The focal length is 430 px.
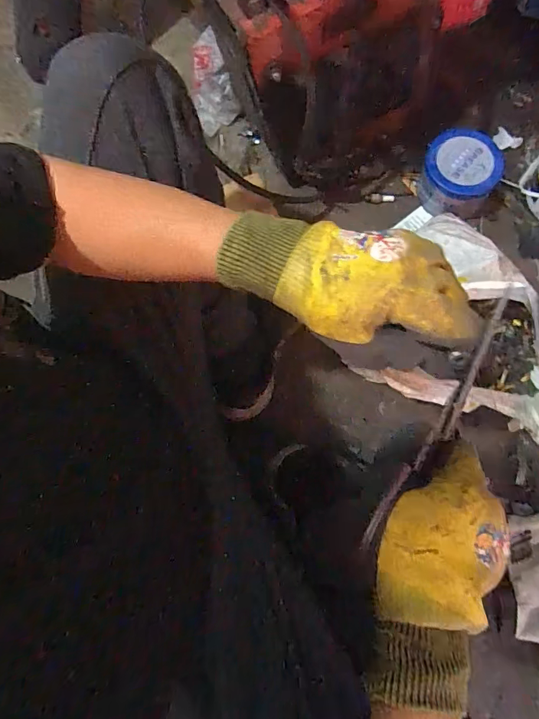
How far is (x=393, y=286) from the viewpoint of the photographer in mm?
226

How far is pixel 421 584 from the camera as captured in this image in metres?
0.264

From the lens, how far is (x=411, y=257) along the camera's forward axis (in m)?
0.230

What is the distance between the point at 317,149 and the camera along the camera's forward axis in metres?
0.667

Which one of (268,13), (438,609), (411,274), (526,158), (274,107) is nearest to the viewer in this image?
(411,274)

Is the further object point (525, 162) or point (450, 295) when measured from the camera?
point (525, 162)

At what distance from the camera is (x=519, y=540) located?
2.008 ft

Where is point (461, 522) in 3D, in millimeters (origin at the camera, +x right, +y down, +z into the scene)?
(117, 94, 264)

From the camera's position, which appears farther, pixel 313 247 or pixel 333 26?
pixel 333 26

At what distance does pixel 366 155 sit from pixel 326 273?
54.9 centimetres

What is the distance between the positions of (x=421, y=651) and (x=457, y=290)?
204mm

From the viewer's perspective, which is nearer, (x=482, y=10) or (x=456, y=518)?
(x=456, y=518)

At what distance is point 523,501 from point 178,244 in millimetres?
618

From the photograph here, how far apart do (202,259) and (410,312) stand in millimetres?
154

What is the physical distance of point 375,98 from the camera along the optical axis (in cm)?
56.9

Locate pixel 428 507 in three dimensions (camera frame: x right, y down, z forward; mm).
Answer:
(98, 86, 269)

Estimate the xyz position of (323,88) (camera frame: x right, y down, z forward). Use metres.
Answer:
(0.076, -0.394, 0.559)

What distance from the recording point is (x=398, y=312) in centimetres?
23.2

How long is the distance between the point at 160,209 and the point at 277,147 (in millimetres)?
459

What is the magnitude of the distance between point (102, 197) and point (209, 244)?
0.274ft

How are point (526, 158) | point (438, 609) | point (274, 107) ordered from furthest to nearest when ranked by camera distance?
point (526, 158)
point (274, 107)
point (438, 609)

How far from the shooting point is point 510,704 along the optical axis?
63.0cm

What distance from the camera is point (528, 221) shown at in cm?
66.5
